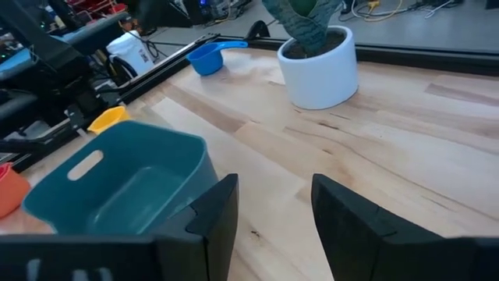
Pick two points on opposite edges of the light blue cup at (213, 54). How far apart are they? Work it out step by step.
Real size ≈ 11.4 cm
Edge pixels: (194, 68), (235, 40)
Apparent size = √((235 − 194)² + (68 − 40)²) = 50 px
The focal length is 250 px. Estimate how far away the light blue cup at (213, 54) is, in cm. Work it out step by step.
Depth = focal length × real size / apparent size = 250 × 11.4 / 50 = 57.0 cm
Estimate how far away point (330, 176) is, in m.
0.26
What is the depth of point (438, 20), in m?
2.28
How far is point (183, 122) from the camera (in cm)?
45.8
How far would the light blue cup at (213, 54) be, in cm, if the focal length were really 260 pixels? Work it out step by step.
Depth = focal length × real size / apparent size = 260 × 11.4 / 50 = 59.3 cm
